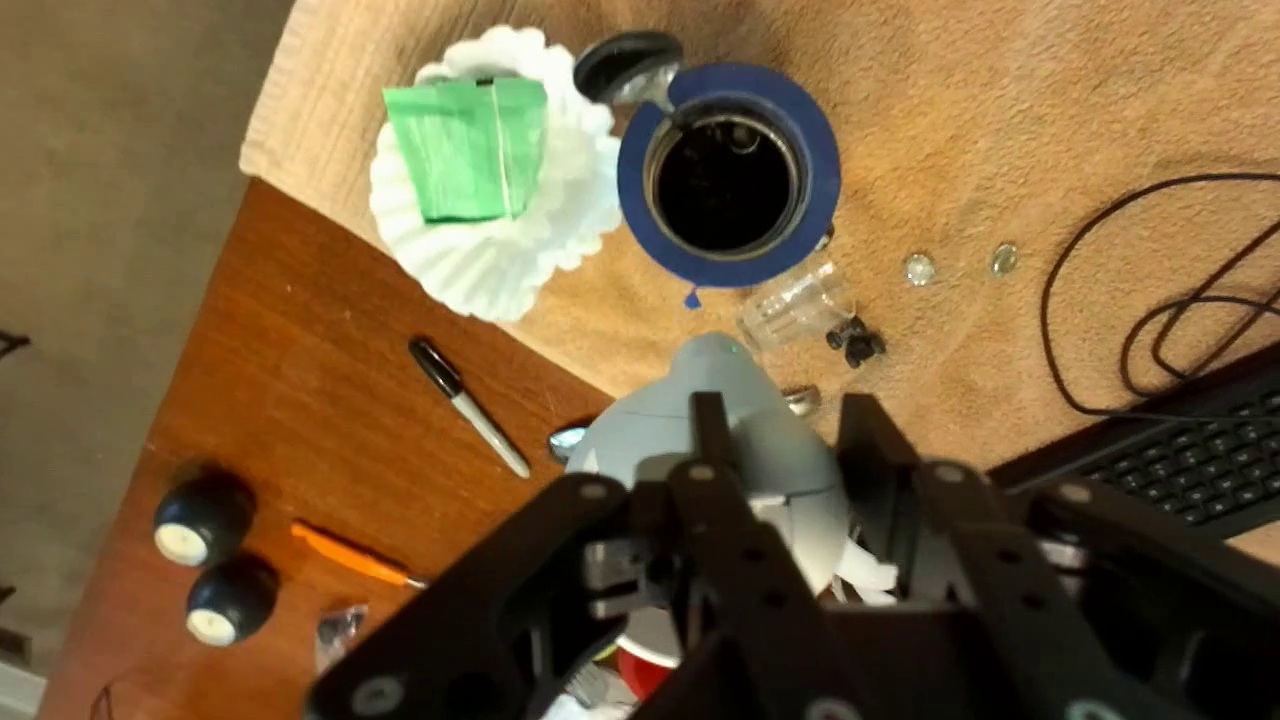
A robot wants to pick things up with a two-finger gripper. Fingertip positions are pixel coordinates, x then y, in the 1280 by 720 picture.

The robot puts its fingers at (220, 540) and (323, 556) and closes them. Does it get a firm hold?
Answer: No

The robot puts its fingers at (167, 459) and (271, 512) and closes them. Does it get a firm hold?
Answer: No

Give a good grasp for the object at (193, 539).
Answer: [[158, 482], [254, 547]]

